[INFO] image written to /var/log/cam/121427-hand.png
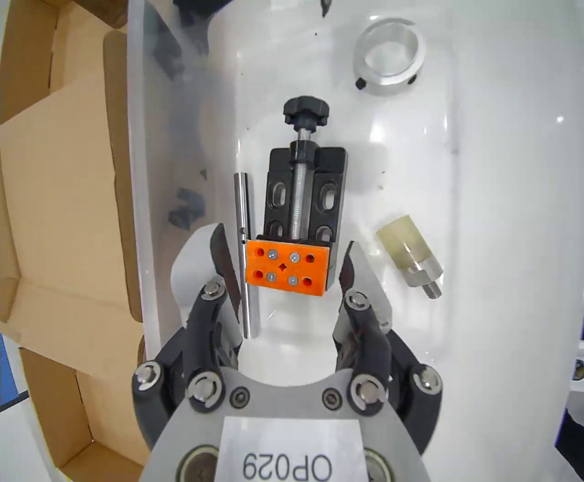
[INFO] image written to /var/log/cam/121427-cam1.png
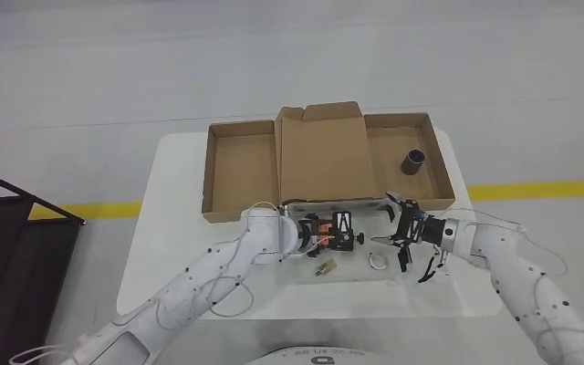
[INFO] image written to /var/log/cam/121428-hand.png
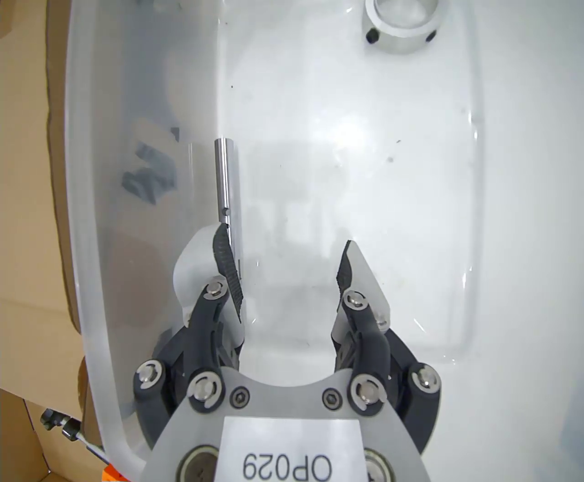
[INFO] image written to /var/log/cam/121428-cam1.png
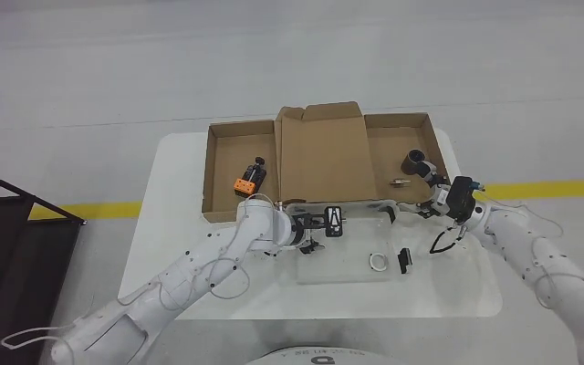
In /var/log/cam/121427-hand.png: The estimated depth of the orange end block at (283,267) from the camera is 14.8 centimetres.
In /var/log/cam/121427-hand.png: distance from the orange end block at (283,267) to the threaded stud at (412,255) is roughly 8.6 centimetres
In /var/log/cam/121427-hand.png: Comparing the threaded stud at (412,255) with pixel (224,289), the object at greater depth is the threaded stud at (412,255).
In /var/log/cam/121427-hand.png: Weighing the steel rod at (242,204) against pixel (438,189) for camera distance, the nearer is pixel (438,189).
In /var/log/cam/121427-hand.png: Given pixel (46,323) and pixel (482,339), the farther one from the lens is pixel (46,323).
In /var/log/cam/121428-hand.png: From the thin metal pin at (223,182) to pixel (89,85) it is 8.6 centimetres.
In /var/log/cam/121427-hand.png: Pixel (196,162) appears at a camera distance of 16.0 centimetres.
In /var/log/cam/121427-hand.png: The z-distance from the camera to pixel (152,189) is 12.5 centimetres.
